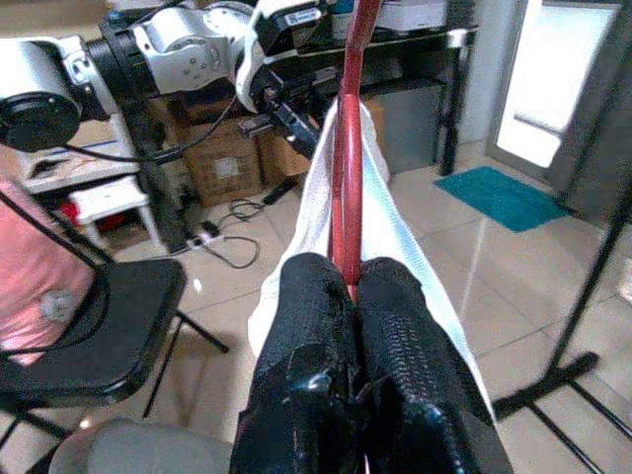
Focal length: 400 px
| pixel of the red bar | (349,148) |
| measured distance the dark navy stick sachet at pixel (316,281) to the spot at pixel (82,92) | not in view |
